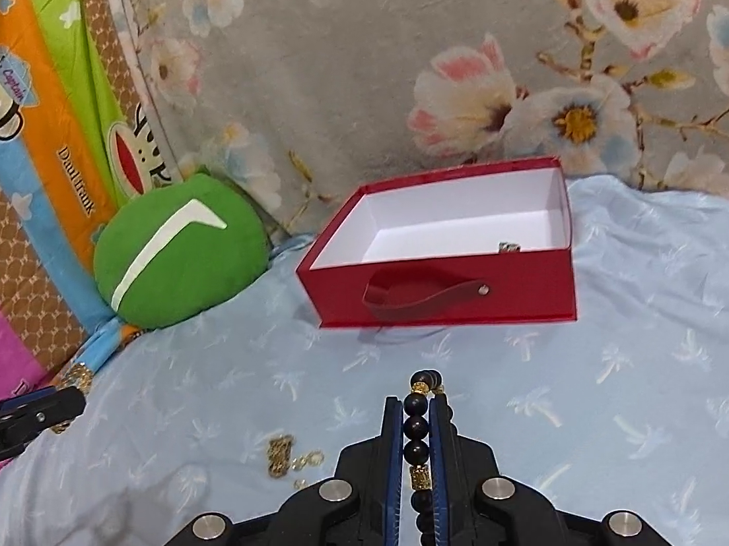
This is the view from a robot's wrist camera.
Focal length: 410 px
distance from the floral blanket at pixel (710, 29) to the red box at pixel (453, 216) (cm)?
Close to 51.9 cm.
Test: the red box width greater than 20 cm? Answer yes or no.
yes
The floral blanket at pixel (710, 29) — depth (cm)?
Close to 35.5 cm.
